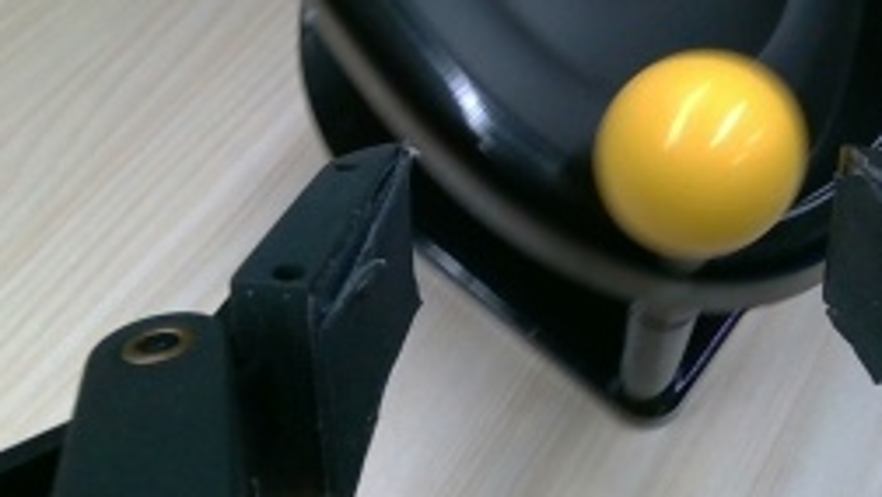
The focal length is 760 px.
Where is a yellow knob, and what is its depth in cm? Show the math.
Position in the image: (701, 131)
Edges: (625, 230), (776, 79)
Size in pixels = sqrt((776 - 625)**2 + (230 - 79)**2) = 214 px
Physical size ~ 3.4 cm
Distance = focal length * physical size / size in pixels = 760 * 3.4 / 214 = 12.1 cm
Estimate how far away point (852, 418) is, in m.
0.226
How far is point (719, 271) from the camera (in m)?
0.141
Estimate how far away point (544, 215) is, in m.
0.135
